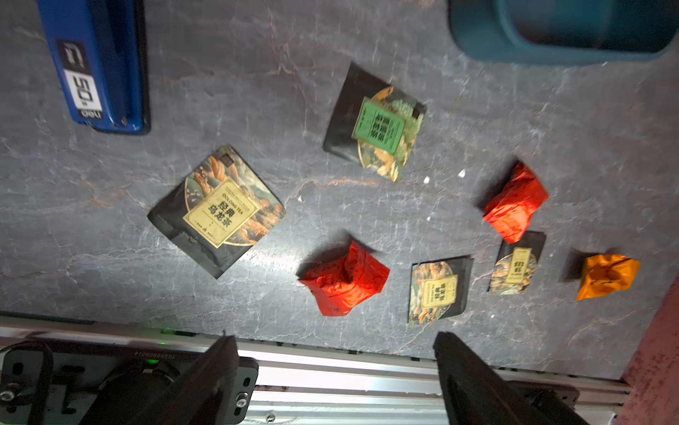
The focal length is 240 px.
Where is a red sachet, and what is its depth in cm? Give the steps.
Pixel: (345, 281)
Opposite edges: (316, 300), (376, 260)
Size in pixels = √((376 − 316)² + (300 − 260)²) = 72 px
True size ≈ 7.3 cm
Depth = focal length × true size ÷ size in pixels = 240 × 7.3 ÷ 72 = 24.3 cm
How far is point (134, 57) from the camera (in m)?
0.170
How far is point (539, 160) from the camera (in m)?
0.312
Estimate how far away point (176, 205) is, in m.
0.203
